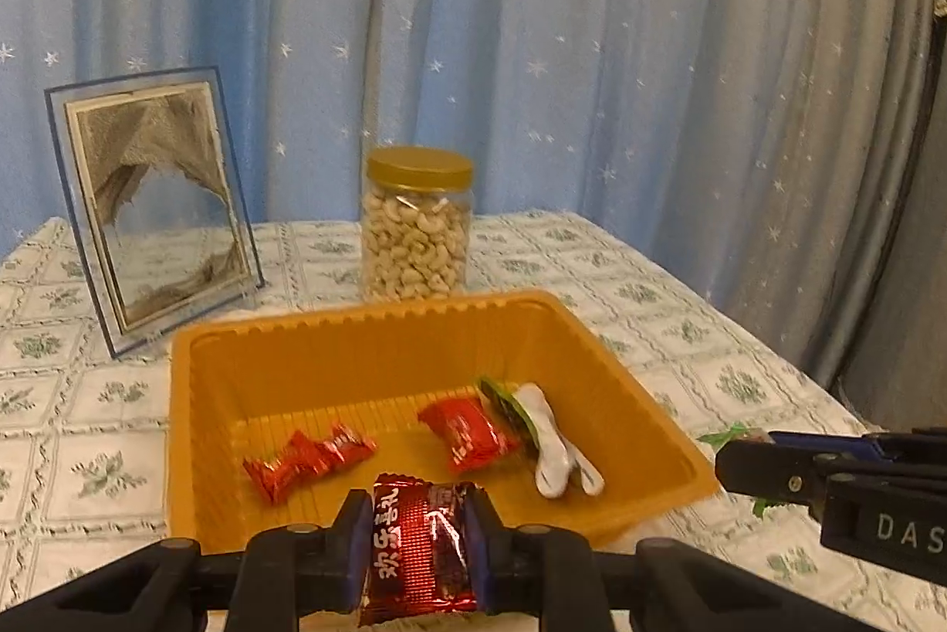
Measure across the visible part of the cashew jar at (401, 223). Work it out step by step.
Physical size ~ 9.7 cm
Endpoints: (360, 222), (470, 226)
Size in the image = sqrt((470 - 360)**2 + (226 - 222)**2) = 110 px
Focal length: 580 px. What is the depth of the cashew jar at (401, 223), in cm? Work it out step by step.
Distance from the camera = focal length * physical size / size in the image = 580 * 9.7 / 110 = 51.1 cm
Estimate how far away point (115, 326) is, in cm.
41.0
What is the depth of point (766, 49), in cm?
77.1
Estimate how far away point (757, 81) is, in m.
0.778
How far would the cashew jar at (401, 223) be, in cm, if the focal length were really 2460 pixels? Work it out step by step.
Distance from the camera = focal length * physical size / size in the image = 2460 * 9.7 / 110 = 216.9 cm
